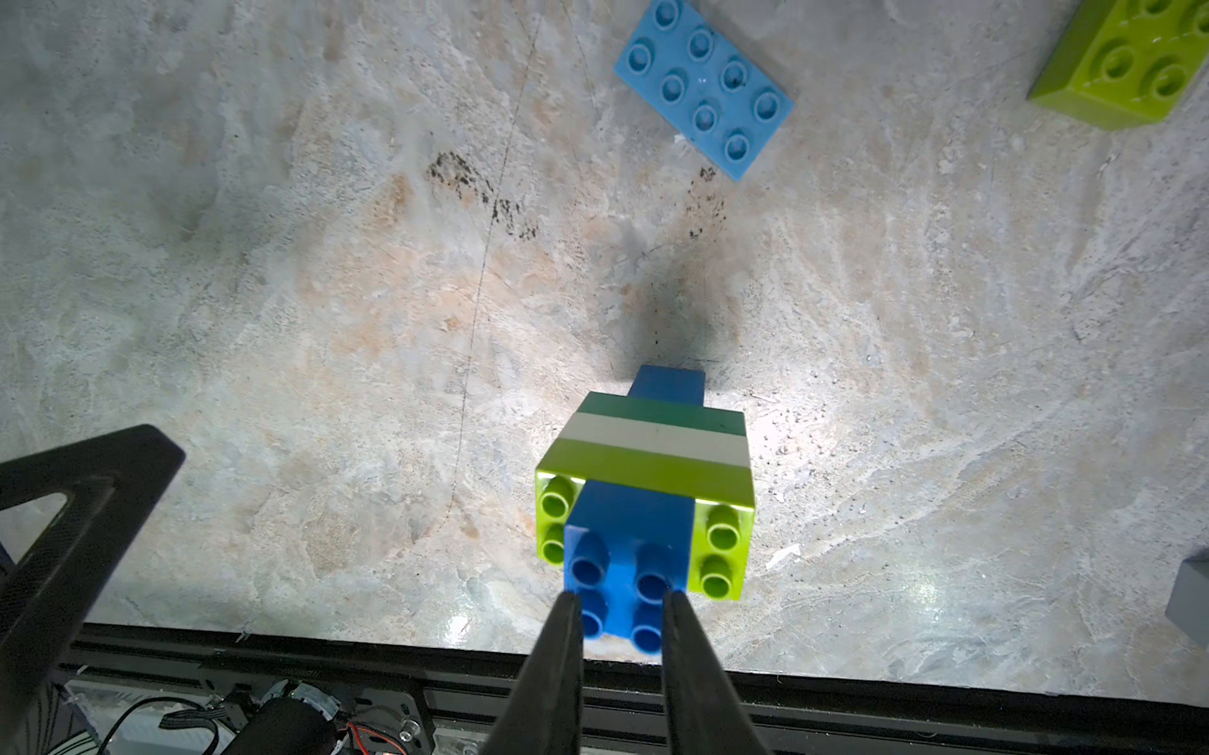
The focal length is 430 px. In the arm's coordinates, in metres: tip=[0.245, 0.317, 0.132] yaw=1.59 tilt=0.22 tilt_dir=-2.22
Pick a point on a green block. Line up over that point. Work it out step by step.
Green block: at (724, 525)
Going straight down, the gripper lands at: (624, 582)
Error right in the picture ≈ 0.024 m
Error up in the picture ≈ 0.007 m
Picture right, in the arm's axes = (cos(yaw), sin(yaw)) = (cos(1.59), sin(1.59)) = (-0.019, 1.000)
Picture up, in the arm's axes = (-sin(yaw), cos(yaw)) = (-1.000, -0.019)
Move = error right × picture right + error up × picture up = 0.024 × (-0.019, 1.000) + 0.007 × (-1.000, -0.019) = (-0.007, 0.024) m
Goal = tip + move = (0.245, 0.317) + (-0.007, 0.024) = (0.238, 0.341) m
Distance to move = √((-0.007)² + 0.024²) = 0.025 m
Lined up to begin with (within 0.02 m)? 0.025 ≥ 0.02, so no
